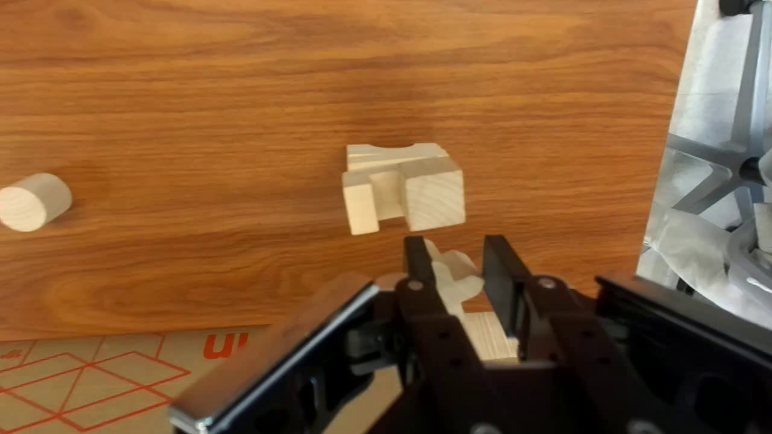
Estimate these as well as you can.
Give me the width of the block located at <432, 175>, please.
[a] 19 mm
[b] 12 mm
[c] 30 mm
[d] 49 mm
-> [c] 30 mm
